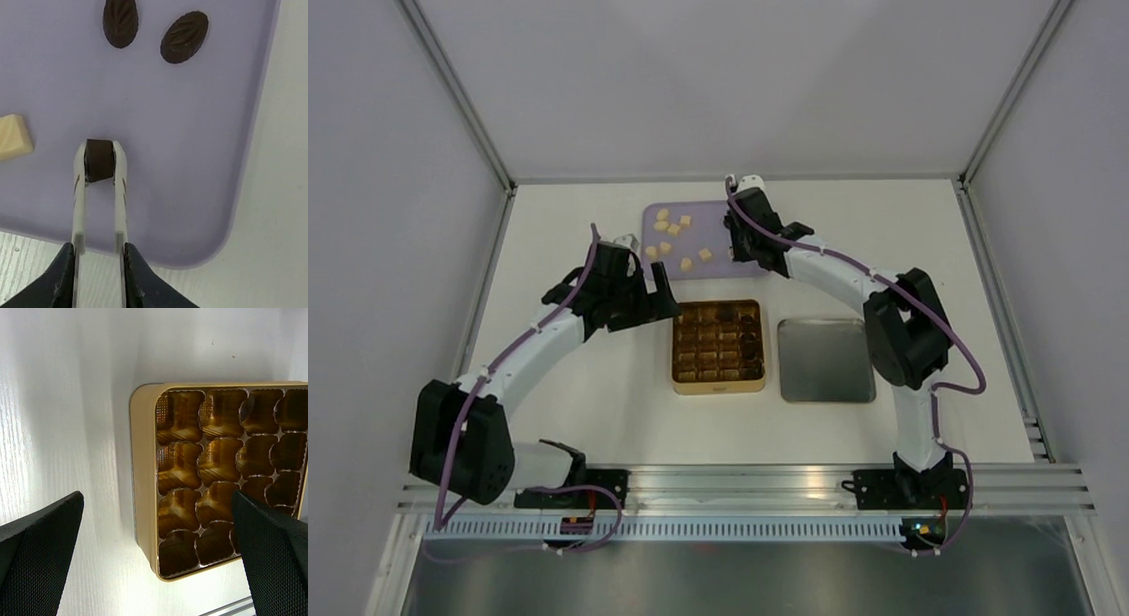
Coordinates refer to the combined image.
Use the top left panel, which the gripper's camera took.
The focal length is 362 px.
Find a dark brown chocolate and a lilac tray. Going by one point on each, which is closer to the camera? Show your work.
Dark brown chocolate: at (99, 159), depth ≈ 21.4 cm
Lilac tray: at (198, 164), depth ≈ 24.6 cm
Depths: 21.4 < 24.6
Answer: dark brown chocolate
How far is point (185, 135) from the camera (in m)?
0.247
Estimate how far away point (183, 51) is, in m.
0.234
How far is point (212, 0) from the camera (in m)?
0.248
